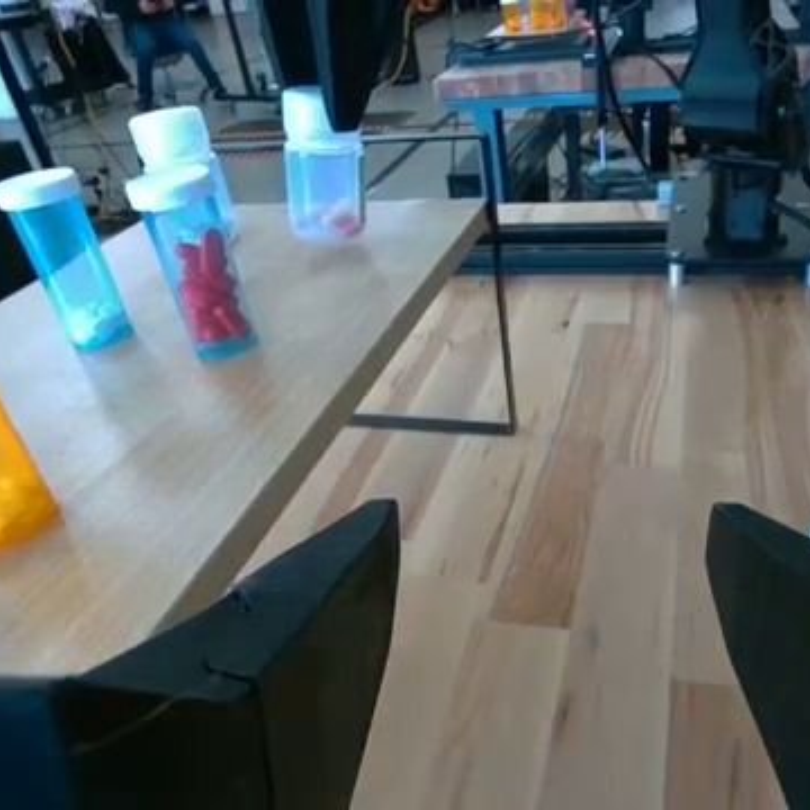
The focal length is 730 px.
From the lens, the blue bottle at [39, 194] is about 25 centimetres away.
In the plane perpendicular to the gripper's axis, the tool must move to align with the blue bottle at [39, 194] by 17 centimetres left and 4 centimetres up.
